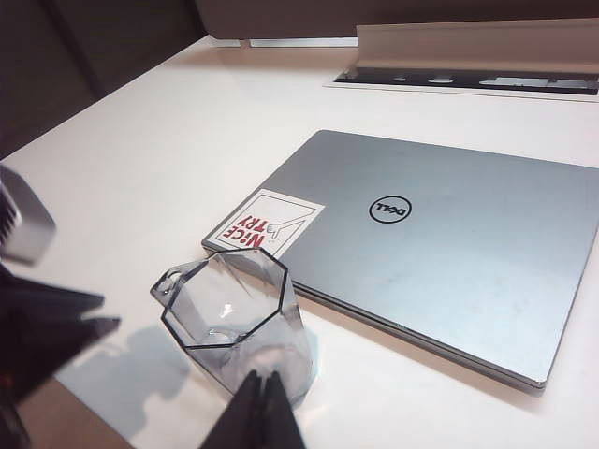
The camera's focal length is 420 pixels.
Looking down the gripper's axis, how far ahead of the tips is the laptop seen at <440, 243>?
23.9 cm along the approach axis.
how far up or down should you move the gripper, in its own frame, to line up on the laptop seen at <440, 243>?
Go 12.1 cm down.
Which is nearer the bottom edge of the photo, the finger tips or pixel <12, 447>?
Pixel <12, 447> is closer to the bottom edge than the finger tips.
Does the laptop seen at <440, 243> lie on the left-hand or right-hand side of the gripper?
I'd say right.
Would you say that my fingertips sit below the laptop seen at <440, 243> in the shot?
Yes.
